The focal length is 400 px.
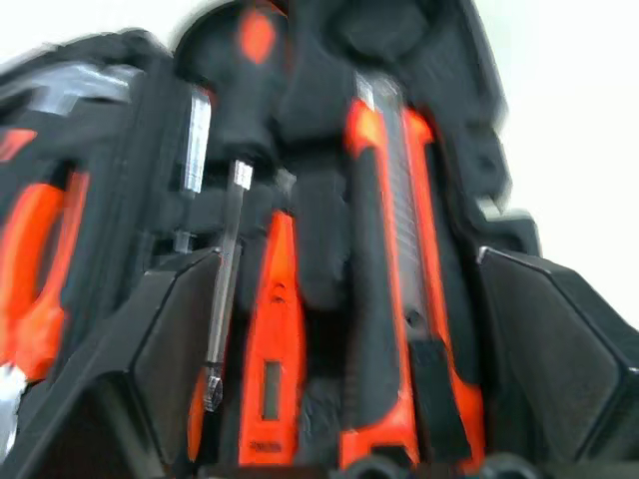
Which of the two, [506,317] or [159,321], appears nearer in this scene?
[159,321]

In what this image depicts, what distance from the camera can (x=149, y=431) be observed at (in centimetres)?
6.3

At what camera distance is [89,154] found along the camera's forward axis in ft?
0.590

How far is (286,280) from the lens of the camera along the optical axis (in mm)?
130

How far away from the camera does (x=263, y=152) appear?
15.6 cm

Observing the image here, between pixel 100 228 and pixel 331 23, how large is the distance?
0.432 ft

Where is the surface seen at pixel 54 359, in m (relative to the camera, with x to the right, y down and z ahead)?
(-0.091, 0.041, 0.134)

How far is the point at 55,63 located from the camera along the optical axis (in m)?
0.226

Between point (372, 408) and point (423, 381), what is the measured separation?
16 mm

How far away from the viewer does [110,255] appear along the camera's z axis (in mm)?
144

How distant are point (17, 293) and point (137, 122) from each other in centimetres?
8.6

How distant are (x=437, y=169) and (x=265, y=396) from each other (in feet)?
0.298

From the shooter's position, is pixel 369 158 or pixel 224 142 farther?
pixel 224 142

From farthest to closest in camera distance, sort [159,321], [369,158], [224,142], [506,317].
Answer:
[224,142] > [369,158] > [506,317] > [159,321]

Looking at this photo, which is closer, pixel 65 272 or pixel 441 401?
pixel 441 401

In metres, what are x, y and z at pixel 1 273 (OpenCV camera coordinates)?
(-0.126, 0.014, 0.154)

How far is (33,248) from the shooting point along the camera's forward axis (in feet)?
0.532

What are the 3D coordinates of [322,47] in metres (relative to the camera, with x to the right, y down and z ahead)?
(0.001, -0.083, 0.169)

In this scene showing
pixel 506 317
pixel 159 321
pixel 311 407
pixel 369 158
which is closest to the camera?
pixel 159 321

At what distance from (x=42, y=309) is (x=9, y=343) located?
1.5 cm

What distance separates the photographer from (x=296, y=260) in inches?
5.16

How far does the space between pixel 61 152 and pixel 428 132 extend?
0.557ft

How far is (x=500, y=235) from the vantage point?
11.5 centimetres
